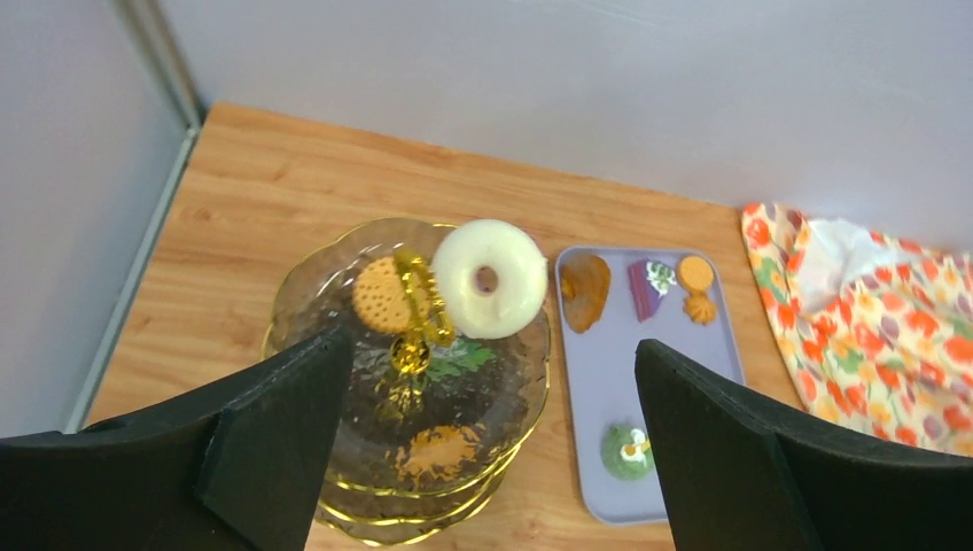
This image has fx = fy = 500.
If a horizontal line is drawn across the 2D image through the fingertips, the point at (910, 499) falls below it.
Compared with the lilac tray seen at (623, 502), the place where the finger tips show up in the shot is higher.
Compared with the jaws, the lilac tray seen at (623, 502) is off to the right.
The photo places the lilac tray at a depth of 0.506 m.
